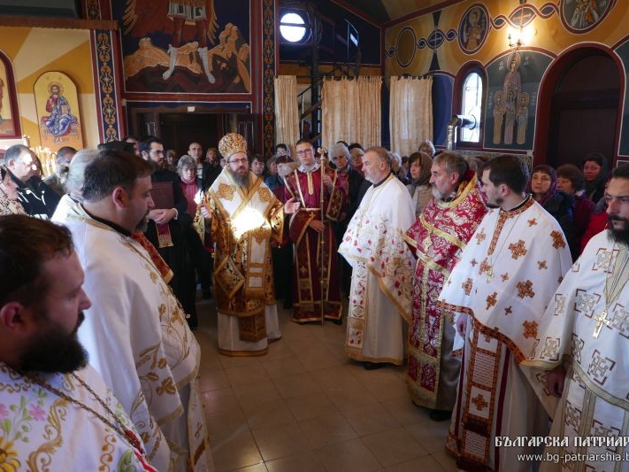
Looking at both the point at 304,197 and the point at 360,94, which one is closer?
the point at 304,197

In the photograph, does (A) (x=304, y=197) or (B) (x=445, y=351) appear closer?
(B) (x=445, y=351)

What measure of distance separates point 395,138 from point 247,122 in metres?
4.30

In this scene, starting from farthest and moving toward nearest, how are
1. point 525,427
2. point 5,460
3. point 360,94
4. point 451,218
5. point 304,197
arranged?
point 360,94 → point 304,197 → point 451,218 → point 525,427 → point 5,460

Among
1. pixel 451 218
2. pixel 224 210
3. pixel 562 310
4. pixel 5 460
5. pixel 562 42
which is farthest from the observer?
pixel 562 42

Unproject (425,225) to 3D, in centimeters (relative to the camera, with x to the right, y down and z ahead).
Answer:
(84, -8, 355)

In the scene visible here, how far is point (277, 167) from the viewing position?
6339mm

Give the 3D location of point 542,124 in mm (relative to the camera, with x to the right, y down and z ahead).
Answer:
(4465, -2181, 9161)

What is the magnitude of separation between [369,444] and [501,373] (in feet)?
3.60

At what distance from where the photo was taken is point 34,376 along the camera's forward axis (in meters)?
1.06

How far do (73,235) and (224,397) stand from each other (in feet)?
8.11

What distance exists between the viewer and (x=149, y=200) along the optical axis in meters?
2.06

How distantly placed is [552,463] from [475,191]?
1.75 m

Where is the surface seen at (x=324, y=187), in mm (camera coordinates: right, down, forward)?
(110, -549, 5281)

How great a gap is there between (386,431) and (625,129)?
6901 millimetres

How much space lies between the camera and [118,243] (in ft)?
6.23

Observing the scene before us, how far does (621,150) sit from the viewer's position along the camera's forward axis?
25.2 ft

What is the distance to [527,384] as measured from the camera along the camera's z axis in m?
2.71

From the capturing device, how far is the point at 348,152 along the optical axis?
19.8ft

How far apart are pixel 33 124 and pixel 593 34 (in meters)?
10.3

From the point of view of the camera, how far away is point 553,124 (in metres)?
9.18

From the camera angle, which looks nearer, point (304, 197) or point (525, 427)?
point (525, 427)

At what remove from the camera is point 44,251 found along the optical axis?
3.40 feet
